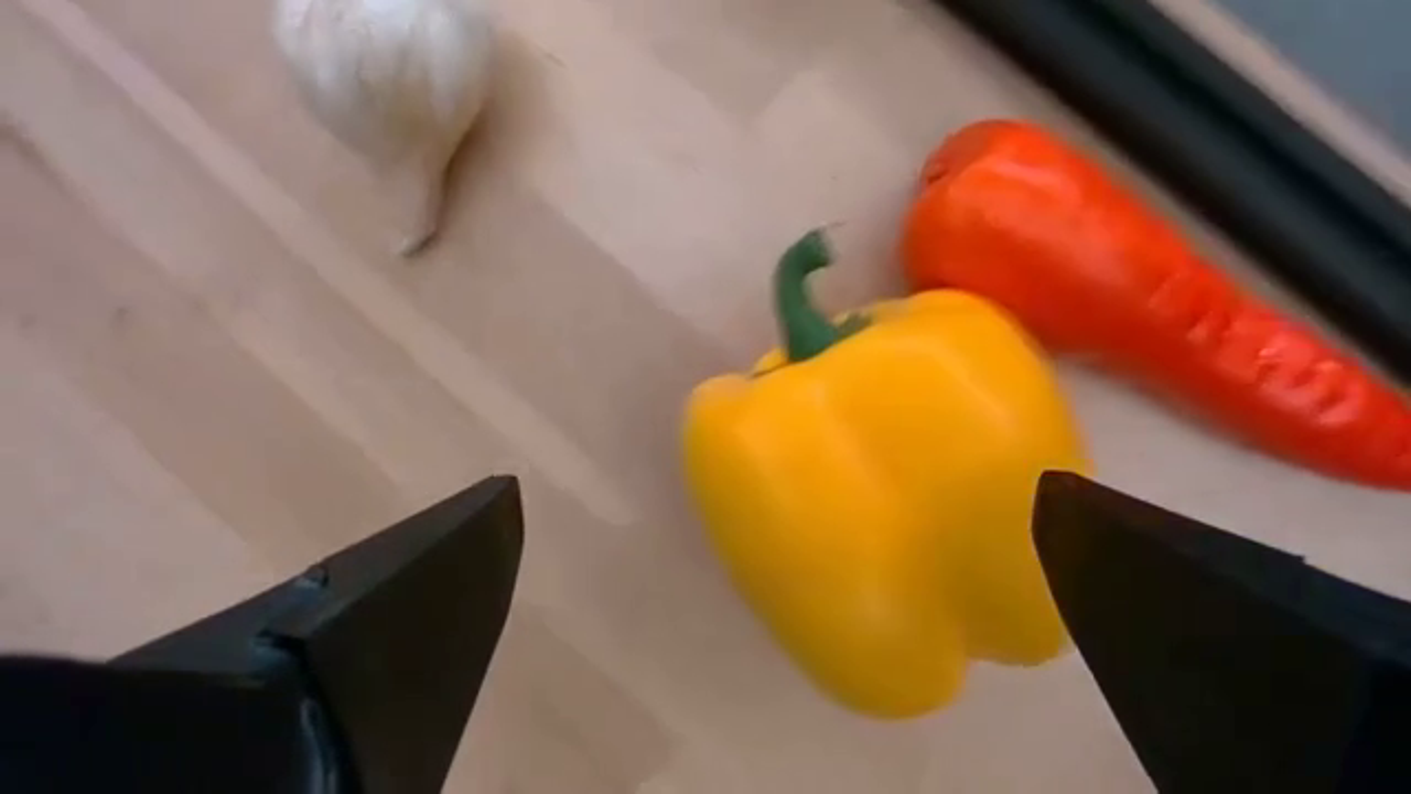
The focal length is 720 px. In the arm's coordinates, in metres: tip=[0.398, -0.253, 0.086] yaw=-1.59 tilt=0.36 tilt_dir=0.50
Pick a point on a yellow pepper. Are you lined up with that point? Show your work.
Yellow pepper: at (874, 448)
Where the gripper would land: (780, 505)
Error right in the picture: about 0.016 m
Error up in the picture: about 0.010 m
Picture right, in the arm's axes = (cos(yaw), sin(yaw)) = (cos(-1.59), sin(-1.59)) = (-0.019, -1.000)
Picture up, in the arm's axes = (-sin(yaw), cos(yaw)) = (1.000, -0.019)
Move = error right * picture right + error up * picture up = 0.016 * (-0.019, -1.000) + 0.010 * (1.000, -0.019) = (0.010, -0.016) m
Target = tip + move = (0.398, -0.253) + (0.010, -0.016) = (0.408, -0.269) m
Distance to move = sqrt(0.010^2 + (-0.016)^2) = 0.019 m
Lined up (within 0.02 m)? 0.019 < 0.02, so yes
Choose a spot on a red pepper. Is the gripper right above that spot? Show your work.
Red pepper: at (1030, 232)
Where the gripper would land: (780, 505)
Error right in the picture: about 0.047 m
Error up in the picture: about 0.051 m
Picture right, in the arm's axes = (cos(yaw), sin(yaw)) = (cos(-1.59), sin(-1.59)) = (-0.019, -1.000)
Picture up, in the arm's axes = (-sin(yaw), cos(yaw)) = (1.000, -0.019)
Move = error right * picture right + error up * picture up = 0.047 * (-0.019, -1.000) + 0.051 * (1.000, -0.019) = (0.050, -0.048) m
Target = tip + move = (0.398, -0.253) + (0.050, -0.048) = (0.448, -0.301) m
Distance to move = sqrt(0.050^2 + (-0.048)^2) = 0.069 m
Lined up (within 0.02 m)? 0.069 >= 0.02, so no
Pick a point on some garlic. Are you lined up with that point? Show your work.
Garlic: at (389, 56)
Where the gripper would land: (780, 505)
Error right in the picture: about -0.088 m
Error up in the picture: about 0.092 m
Picture right, in the arm's axes = (cos(yaw), sin(yaw)) = (cos(-1.59), sin(-1.59)) = (-0.019, -1.000)
Picture up, in the arm's axes = (-sin(yaw), cos(yaw)) = (1.000, -0.019)
Move = error right * picture right + error up * picture up = -0.088 * (-0.019, -1.000) + 0.092 * (1.000, -0.019) = (0.094, 0.086) m
Target = tip + move = (0.398, -0.253) + (0.094, 0.086) = (0.492, -0.167) m
Distance to move = sqrt(0.094^2 + 0.086^2) = 0.127 m
Lined up (within 0.02 m)? 0.127 >= 0.02, so no
